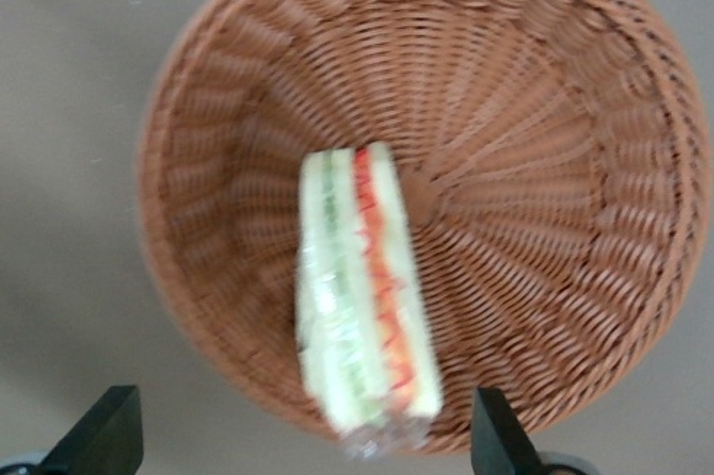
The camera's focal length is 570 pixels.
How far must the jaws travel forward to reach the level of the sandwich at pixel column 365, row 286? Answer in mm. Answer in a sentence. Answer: The axial distance from the jaws to the sandwich at pixel column 365, row 286 is 105 millimetres.
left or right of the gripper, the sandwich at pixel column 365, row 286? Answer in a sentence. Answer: Compared with the jaws, the sandwich at pixel column 365, row 286 is off to the right.
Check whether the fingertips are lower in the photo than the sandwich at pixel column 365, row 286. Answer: Yes.
